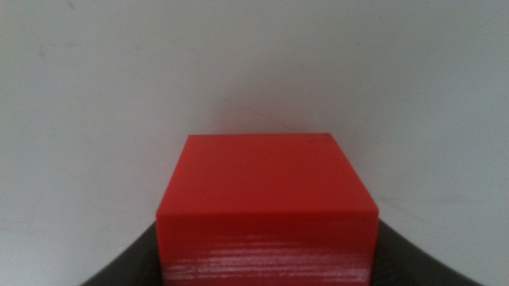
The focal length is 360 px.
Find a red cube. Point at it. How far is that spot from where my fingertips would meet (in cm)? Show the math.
Where the fingertips would meet: pixel (266, 236), depth: about 11.9 cm
Red cube: pixel (267, 214), depth: about 8.2 cm
Forward = object depth - fingertip depth = 8.2 - 11.9 = -3.7 cm
Right of the fingertips: about -0.1 cm
Down from the fingertips: about -1.5 cm
Total distance = sqrt(forward^2 + right^2 + down^2) = sqrt((-3.7)^2 + (-0.1)^2 + (-1.5)^2) = 4.0 cm
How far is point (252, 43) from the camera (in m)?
0.126
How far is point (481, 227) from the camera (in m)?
0.156
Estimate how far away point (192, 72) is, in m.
0.127
